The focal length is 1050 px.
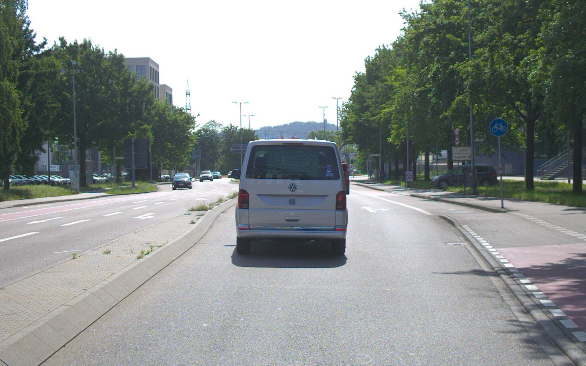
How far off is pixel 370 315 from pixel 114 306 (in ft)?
8.64

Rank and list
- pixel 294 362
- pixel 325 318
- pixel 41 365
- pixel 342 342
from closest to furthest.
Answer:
pixel 41 365
pixel 294 362
pixel 342 342
pixel 325 318

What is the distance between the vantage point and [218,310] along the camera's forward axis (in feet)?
35.8

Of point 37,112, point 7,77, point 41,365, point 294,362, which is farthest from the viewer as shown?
point 37,112

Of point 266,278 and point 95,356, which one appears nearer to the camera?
point 95,356

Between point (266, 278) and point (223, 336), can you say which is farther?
point (266, 278)

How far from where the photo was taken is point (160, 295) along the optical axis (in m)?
12.1

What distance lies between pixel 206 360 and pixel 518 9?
41845 mm

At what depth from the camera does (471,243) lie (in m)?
21.5

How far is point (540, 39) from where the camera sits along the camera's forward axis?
159 ft

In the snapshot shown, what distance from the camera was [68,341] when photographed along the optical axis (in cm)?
868

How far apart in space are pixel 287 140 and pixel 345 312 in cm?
600

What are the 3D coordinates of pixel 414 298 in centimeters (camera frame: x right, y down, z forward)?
(146, 140, 1238)

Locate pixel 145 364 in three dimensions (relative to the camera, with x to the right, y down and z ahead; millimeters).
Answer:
(-1130, 1425, 8113)

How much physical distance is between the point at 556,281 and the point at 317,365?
664cm

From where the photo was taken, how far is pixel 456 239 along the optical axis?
73.5 feet

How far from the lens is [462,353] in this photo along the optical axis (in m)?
8.91

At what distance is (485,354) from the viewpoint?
8789 mm

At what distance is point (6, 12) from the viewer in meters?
58.7

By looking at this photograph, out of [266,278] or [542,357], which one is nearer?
[542,357]

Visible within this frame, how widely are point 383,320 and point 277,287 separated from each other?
2845 mm

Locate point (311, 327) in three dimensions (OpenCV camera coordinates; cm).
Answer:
(20, 142, 1008)

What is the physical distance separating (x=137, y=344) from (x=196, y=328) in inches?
37.1
